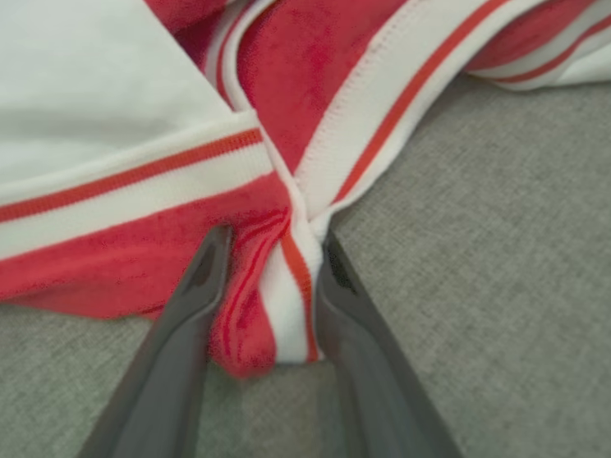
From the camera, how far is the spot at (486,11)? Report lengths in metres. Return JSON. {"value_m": 0.100}
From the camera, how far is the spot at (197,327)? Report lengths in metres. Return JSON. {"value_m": 0.074}
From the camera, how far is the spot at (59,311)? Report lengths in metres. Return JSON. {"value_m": 0.090}
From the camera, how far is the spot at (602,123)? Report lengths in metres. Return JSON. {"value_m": 0.125}
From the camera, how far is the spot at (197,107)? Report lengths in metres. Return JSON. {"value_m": 0.095}
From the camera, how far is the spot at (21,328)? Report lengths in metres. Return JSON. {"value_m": 0.085}
